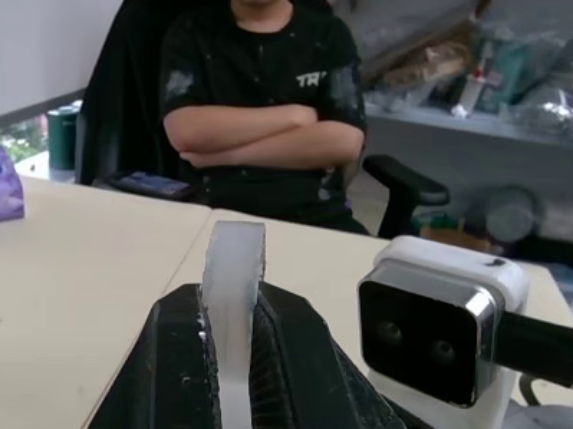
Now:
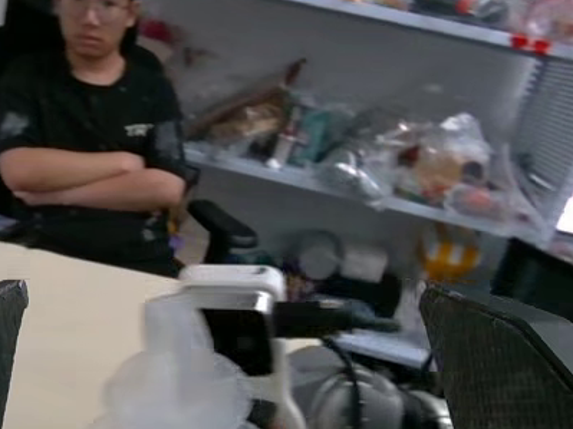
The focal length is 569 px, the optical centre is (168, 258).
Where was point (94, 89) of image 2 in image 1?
[262, 39]
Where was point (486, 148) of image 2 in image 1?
out of view
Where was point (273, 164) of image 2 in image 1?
[459, 111]
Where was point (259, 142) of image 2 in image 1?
[440, 88]
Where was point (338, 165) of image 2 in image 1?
[543, 106]
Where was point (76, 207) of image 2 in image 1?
[246, 167]
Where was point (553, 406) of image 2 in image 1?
on the gripper
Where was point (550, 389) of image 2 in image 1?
on the gripper
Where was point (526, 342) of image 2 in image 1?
on the gripper
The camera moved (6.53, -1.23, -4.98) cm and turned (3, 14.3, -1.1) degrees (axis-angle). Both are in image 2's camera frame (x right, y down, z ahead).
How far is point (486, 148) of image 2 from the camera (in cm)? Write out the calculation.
Match in image 1: out of view, so can't triangulate
Depth by eye ≈ 151.4 cm
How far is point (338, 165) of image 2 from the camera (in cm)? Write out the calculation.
Match in image 1: (543, 106)
Lens distortion: too large to triangulate
Depth by eye ≈ 154.1 cm
